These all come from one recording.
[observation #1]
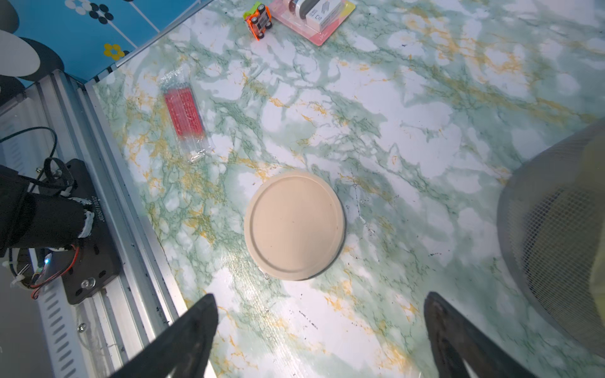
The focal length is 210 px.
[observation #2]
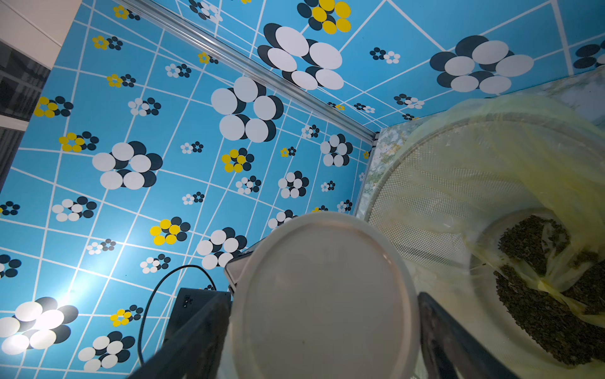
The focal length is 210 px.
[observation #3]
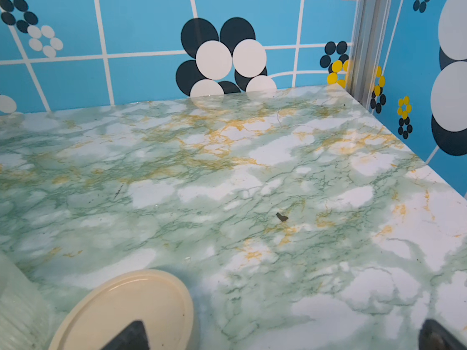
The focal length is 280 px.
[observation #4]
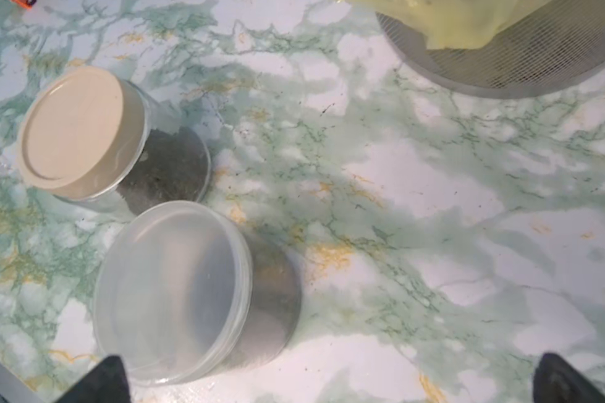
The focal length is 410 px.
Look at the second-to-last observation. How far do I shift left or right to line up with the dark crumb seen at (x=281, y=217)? 0.005 m right
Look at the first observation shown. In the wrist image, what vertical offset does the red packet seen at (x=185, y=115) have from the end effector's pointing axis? 0.031 m up
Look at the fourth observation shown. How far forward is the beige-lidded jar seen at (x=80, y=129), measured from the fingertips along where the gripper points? 0.171 m
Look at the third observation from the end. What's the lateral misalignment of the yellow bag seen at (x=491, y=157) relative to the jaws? 0.208 m right
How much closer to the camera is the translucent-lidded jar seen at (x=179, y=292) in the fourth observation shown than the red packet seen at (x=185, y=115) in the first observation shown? 0.128 m
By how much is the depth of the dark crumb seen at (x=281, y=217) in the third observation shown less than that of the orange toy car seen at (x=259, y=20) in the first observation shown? 0.089 m
